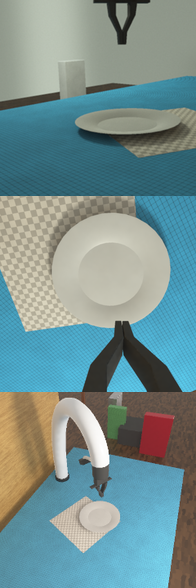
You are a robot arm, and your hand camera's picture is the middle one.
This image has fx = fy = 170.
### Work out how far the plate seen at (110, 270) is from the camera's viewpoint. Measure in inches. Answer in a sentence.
Its depth is about 12.0 inches.

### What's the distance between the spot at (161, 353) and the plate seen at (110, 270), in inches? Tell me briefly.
Just about 9.2 inches.

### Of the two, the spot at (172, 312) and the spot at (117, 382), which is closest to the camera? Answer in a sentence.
The spot at (172, 312) is closer to the camera.

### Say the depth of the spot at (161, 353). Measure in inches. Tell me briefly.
14.9 inches from the camera.

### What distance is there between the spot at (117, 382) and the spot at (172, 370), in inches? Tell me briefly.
Looks like 5.5 inches.

